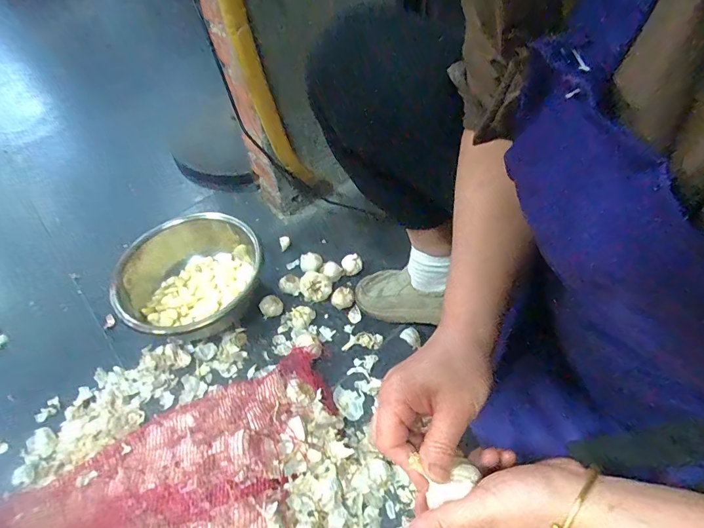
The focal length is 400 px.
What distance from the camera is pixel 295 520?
510mm

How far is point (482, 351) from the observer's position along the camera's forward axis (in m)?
0.298

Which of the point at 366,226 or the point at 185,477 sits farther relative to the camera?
the point at 366,226

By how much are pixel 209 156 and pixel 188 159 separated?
0.177 ft

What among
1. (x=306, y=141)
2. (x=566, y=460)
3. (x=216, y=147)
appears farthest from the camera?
(x=216, y=147)

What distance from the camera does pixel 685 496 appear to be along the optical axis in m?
0.231

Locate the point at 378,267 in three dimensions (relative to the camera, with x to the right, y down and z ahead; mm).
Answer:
(61, 8, 907)

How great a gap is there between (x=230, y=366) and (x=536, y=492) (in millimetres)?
558

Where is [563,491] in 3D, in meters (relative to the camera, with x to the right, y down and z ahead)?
(0.132, 0.142, 0.247)

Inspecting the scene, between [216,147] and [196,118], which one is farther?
[216,147]

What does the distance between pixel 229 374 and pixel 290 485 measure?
9.26 inches

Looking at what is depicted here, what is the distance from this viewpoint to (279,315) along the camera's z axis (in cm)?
75.2

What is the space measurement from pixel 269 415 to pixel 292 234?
434 millimetres

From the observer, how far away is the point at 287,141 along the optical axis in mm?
794

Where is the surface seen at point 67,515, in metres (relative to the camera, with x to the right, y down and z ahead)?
(-0.363, 0.321, 0.505)

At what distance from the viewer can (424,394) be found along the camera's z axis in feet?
0.951

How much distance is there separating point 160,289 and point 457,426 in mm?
675

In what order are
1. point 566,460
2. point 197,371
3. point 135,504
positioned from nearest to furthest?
point 566,460, point 135,504, point 197,371

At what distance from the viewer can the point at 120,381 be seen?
0.682 metres

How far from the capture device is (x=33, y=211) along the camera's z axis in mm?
1021

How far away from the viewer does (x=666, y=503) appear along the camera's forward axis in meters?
0.224

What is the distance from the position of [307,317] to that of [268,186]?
1.052 feet

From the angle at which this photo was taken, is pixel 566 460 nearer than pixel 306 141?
Yes
